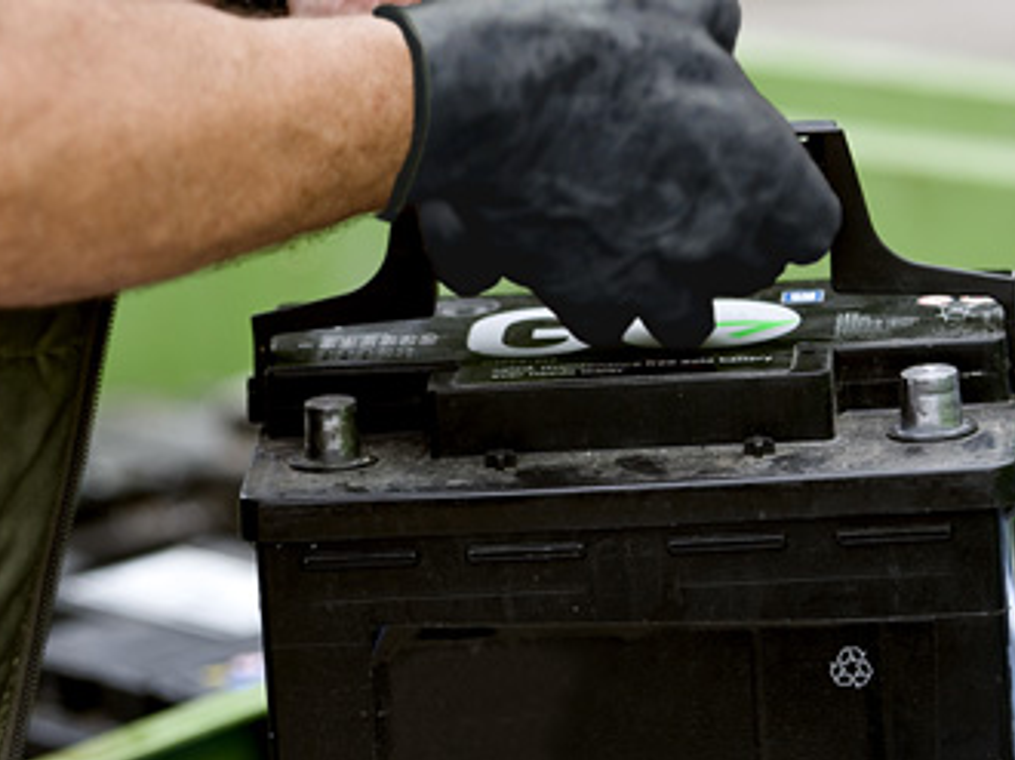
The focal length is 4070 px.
Input: What is the maximum extent of the battery carry handle located at column 847, row 269?
Output: About 0.24 m
Input: Where along the depth axis is the car battery located at column 650, row 641, counting from the camera?
Output: About 1.24 m
Input: What's the depth to the battery top lid located at column 638, row 376?
Output: About 1.25 m
